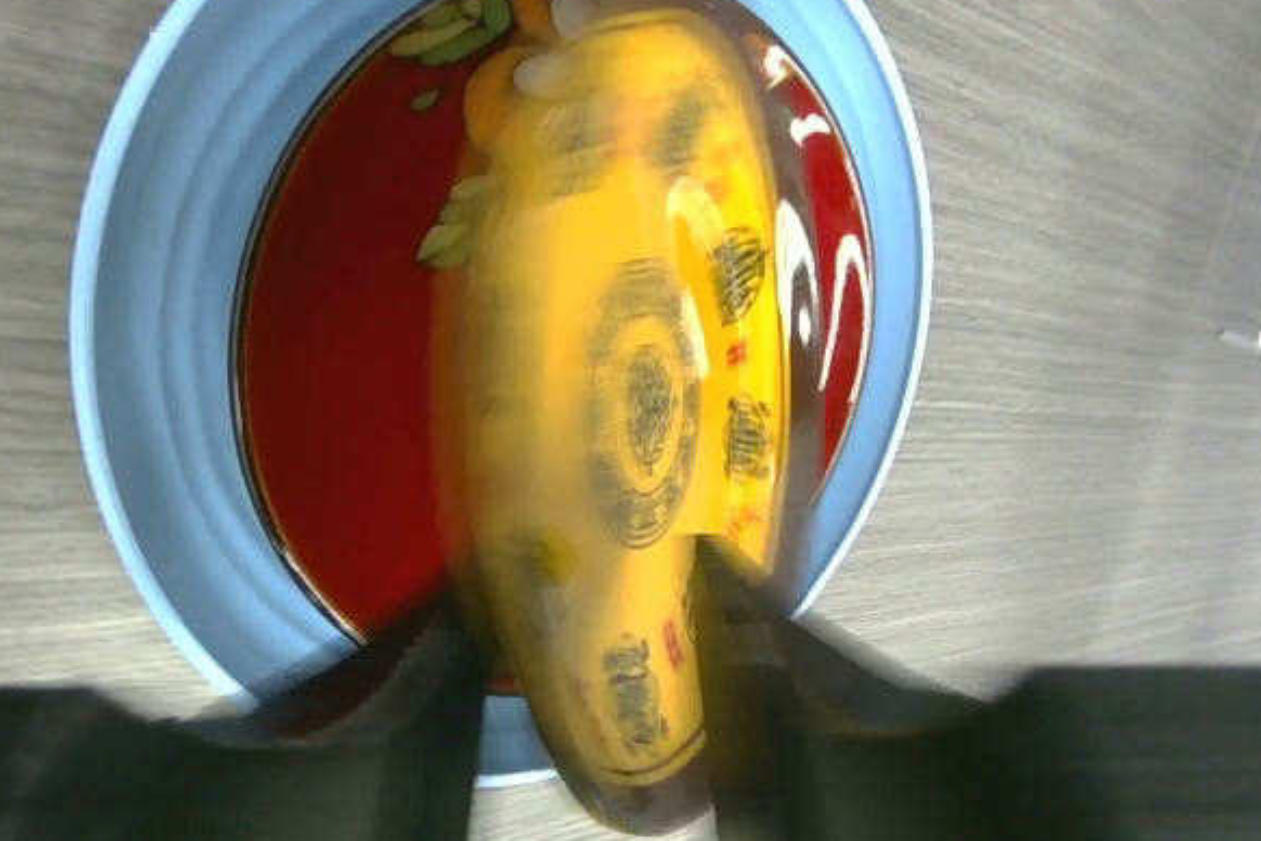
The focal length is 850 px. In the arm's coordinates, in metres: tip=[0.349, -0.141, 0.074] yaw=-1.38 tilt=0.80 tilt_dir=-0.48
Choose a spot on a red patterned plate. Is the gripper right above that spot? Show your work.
Red patterned plate: pixel (347, 350)
Going straight down, the gripper lands at: (600, 544)
Offset right in the picture ≈ -0.030 m
Offset up in the picture ≈ 0.031 m
Picture right, in the arm's axes = (cos(yaw), sin(yaw)) = (cos(-1.38), sin(-1.38)) = (0.190, -0.982)
Picture up, in the arm's axes = (-sin(yaw), cos(yaw)) = (0.982, 0.190)
Move = offset right × picture right + offset up × picture up = -0.030 × (0.190, -0.982) + 0.031 × (0.982, 0.190) = (0.025, 0.035) m
Target = tip + move = (0.349, -0.141) + (0.025, 0.035) = (0.374, -0.106) m
Distance to move = √(0.025² + 0.035²) = 0.043 m
Lined up (within 0.02 m)? 0.043 ≥ 0.02, so no
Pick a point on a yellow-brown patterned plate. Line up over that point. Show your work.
Yellow-brown patterned plate: pixel (618, 393)
Going straight down, the gripper lands at: (600, 544)
Offset right in the picture ≈ -0.005 m (measured in the arm's xy plane; from this camera angle, the point appears right of the landing spot)
Offset up in the picture ≈ 0.031 m
Picture right, in the arm's axes = (cos(yaw), sin(yaw)) = (cos(-1.38), sin(-1.38)) = (0.190, -0.982)
Picture up, in the arm's axes = (-sin(yaw), cos(yaw)) = (0.982, 0.190)
Move = offset right × picture right + offset up × picture up = -0.005 × (0.190, -0.982) + 0.031 × (0.982, 0.190) = (0.029, 0.011) m
Target = tip + move = (0.349, -0.141) + (0.029, 0.011) = (0.378, -0.130) m
Distance to move = √(0.029² + 0.011²) = 0.031 m
Already lined up (within 0.02 m)? 0.031 ≥ 0.02, so no
